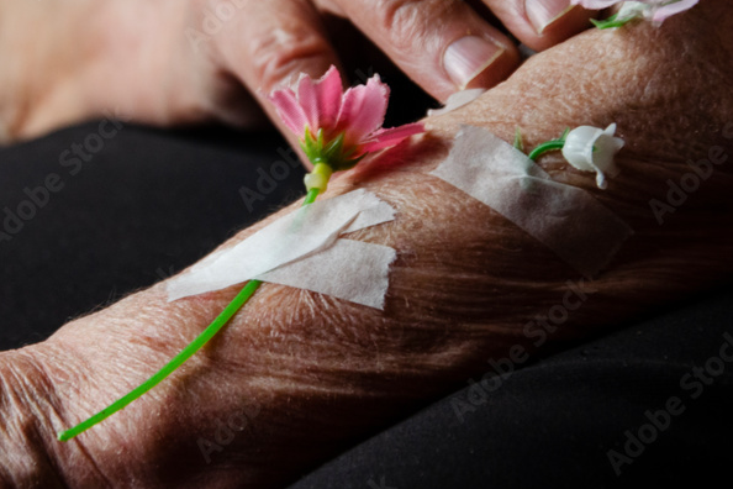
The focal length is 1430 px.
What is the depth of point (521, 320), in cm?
36.6
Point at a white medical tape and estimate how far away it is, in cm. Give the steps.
Pixel: (304, 254)
Opposite edges: (165, 284), (393, 250)
Size in pixels = √((393 − 165)² + (284 − 250)²) = 231 px
Real size ≈ 6.0 cm
Distance = focal length × real size / size in pixels = 1430 × 6.0 / 231 = 37.1 cm
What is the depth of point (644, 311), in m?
0.371
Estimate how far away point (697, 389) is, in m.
0.333
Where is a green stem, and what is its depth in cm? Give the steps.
Pixel: (180, 356)
Opposite edges: (59, 440), (318, 190)
Size in pixels = √((318 − 59)² + (440 − 190)²) = 360 px
Real size ≈ 9.1 cm
Distance = focal length × real size / size in pixels = 1430 × 9.1 / 360 = 36.1 cm
